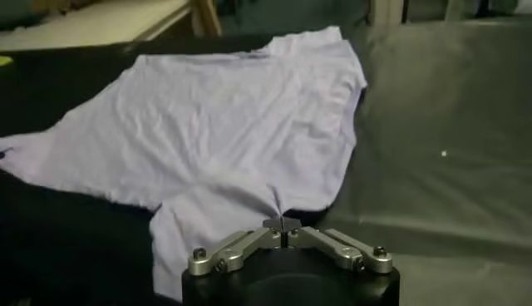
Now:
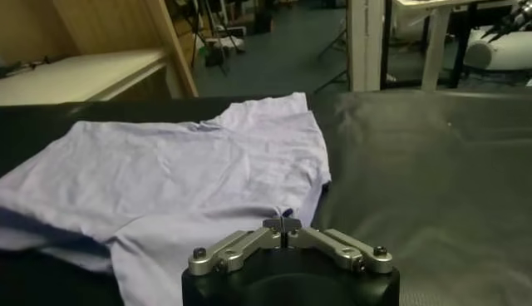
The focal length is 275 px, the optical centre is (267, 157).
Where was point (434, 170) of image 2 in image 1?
[448, 79]
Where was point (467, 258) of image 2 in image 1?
[466, 128]
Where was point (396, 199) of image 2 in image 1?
[418, 98]
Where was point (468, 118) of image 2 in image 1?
[481, 41]
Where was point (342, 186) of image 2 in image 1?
[376, 92]
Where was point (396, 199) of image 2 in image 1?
[417, 98]
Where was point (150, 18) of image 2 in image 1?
out of view
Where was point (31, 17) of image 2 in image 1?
out of view
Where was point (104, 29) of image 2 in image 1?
out of view
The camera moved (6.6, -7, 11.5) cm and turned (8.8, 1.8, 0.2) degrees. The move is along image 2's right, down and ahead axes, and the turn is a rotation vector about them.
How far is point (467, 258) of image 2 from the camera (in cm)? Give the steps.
In image 1: (466, 128)
Lens distortion: small
Without the rotation = (466, 128) rotated by (-8.8, -1.8, -0.2) degrees = (452, 170)
Shift in y = 170 - 258 = -88 px
Pixels from centre = 170 - 157 = 13 px
Depth = (focal length × move down - pixels from centre × move ahead) / shift = (275 × (-7) - 13 × 11.5) / (-88) = (-1925 - 149.5) / (-88) = -2074.5 / (-88) = 23.6 cm
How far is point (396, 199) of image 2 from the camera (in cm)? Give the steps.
In image 1: (418, 98)
Lens distortion: small
Without the rotation = (418, 98) rotated by (-8.8, -1.8, -0.2) degrees = (404, 141)
Shift in y = 141 - 199 = -58 px
Pixels from centre = 141 - 157 = -16 px
Depth = (focal length × move down - pixels from centre × move ahead) / shift = (275 × (-7) - (-16) × 11.5) / (-58) = (-1925 - (-184)) / (-58) = -1741 / (-58) = 30.0 cm
